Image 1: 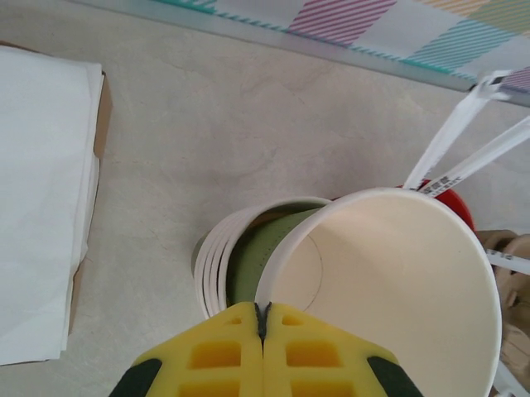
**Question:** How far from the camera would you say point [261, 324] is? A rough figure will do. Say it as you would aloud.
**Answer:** Eight centimetres.

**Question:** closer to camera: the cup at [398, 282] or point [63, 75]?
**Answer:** The cup at [398, 282].

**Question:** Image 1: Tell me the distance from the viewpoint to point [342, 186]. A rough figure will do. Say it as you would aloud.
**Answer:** Thirty-seven centimetres.

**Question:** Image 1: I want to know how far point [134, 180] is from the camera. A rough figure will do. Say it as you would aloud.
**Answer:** Twenty-nine centimetres.

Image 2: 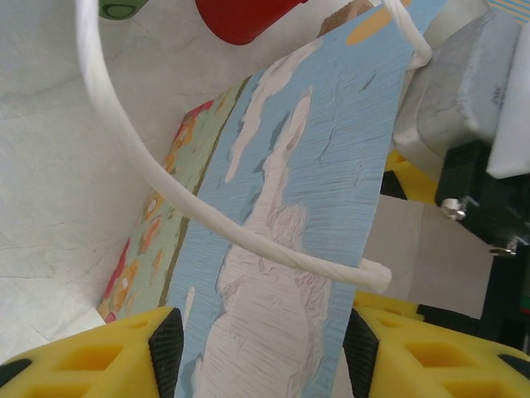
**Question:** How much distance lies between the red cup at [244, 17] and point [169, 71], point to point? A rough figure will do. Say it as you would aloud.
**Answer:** Ten centimetres.

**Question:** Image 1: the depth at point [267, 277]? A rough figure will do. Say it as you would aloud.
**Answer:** Nine centimetres.

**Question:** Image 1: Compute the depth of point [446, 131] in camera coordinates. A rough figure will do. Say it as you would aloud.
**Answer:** Nineteen centimetres.

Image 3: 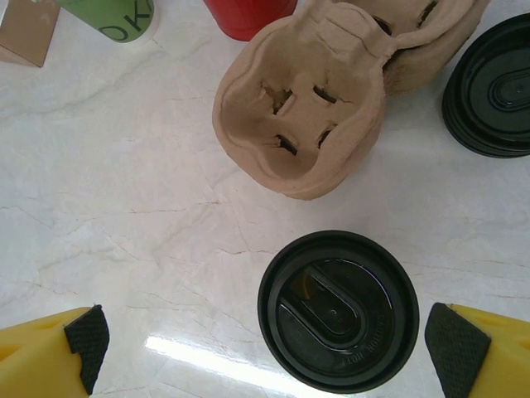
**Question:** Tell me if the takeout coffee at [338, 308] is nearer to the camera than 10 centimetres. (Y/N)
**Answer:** N.

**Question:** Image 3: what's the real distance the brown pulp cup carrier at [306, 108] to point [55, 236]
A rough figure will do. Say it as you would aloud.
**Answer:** Thirty-two centimetres.

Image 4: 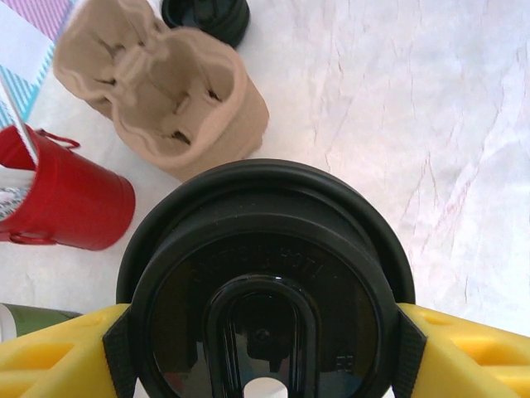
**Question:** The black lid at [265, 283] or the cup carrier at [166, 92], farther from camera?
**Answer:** The cup carrier.

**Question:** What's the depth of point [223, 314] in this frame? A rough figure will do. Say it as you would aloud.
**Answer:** Eight centimetres.

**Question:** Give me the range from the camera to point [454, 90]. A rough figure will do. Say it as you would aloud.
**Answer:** Twenty-eight centimetres.

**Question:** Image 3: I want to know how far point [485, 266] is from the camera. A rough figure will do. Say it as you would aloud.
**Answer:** Twenty-six centimetres.

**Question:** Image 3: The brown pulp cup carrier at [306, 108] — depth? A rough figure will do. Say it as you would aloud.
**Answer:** Twenty-five centimetres.

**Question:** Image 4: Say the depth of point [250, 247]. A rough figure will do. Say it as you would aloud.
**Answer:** Eight centimetres.

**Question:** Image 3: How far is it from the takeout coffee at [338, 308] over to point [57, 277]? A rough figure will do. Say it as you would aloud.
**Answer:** Thirty-four centimetres.

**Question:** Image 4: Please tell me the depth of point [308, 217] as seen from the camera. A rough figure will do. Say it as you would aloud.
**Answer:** Eight centimetres.

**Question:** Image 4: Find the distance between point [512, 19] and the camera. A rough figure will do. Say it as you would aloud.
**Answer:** Twenty-eight centimetres.

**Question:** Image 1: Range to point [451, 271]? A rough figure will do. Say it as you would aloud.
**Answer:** Twelve centimetres.

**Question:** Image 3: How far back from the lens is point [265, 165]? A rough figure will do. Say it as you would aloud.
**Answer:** Twenty-two centimetres.

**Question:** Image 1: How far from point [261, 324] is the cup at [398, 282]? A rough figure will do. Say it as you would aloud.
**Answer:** Nine centimetres.

